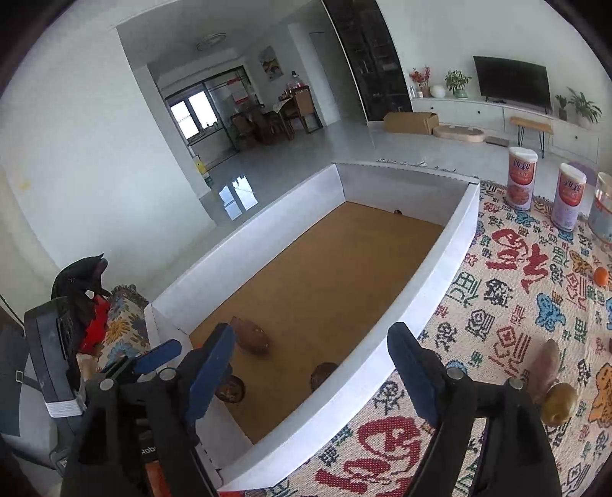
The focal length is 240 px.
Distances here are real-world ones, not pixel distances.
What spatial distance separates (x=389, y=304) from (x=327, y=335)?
0.091m

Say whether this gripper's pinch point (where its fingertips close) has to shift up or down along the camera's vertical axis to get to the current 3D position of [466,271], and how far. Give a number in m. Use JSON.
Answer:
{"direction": "up", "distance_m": 0.024}

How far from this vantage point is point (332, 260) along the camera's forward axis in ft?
1.286

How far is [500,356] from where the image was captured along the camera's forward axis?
19.2 centimetres

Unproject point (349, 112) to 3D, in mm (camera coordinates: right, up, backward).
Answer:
(744, 2760, -3655)

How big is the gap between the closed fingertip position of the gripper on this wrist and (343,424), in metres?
0.154

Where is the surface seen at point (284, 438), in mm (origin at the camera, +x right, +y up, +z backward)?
(-18, -127, -136)

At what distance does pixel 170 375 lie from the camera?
6.9 centimetres

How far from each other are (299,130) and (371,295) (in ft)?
14.598

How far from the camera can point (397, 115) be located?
2260 mm

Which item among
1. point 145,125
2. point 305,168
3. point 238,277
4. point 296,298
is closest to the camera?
point 296,298

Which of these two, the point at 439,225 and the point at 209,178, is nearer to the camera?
the point at 439,225

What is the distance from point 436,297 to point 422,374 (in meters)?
0.221

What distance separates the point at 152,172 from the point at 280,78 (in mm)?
3753

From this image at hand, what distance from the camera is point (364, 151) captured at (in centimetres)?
226.0

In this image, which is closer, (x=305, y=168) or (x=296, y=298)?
(x=296, y=298)

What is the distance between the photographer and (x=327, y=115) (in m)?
3.756

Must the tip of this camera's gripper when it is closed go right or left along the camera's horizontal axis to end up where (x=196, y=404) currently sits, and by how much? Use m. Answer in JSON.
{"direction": "left", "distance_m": 0.041}

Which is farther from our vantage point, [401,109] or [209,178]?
[209,178]

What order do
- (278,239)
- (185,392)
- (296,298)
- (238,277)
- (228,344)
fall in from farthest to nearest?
(278,239)
(238,277)
(296,298)
(228,344)
(185,392)

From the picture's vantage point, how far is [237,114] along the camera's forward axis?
170.28 inches

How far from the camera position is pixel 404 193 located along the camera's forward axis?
38.7cm

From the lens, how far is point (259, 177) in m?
2.703

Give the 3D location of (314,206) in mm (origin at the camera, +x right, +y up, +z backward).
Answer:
(11, 115, -470)

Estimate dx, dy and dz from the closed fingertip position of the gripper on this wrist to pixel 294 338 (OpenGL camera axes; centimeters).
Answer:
(-2.1, -6.4, -17.6)

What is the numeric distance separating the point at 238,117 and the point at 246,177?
8.266ft

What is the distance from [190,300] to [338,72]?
4.482m
